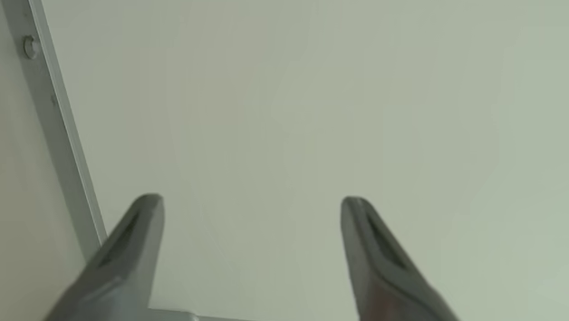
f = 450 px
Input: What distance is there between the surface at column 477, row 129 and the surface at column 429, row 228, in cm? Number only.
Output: 18.6
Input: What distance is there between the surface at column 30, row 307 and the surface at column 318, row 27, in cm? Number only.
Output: 65.5
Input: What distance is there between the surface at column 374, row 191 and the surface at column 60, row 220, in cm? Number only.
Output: 57.5
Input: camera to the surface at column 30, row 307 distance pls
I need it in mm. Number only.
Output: 711
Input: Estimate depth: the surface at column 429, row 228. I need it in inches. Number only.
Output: 29.3
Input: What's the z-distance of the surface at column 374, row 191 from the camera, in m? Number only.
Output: 0.715
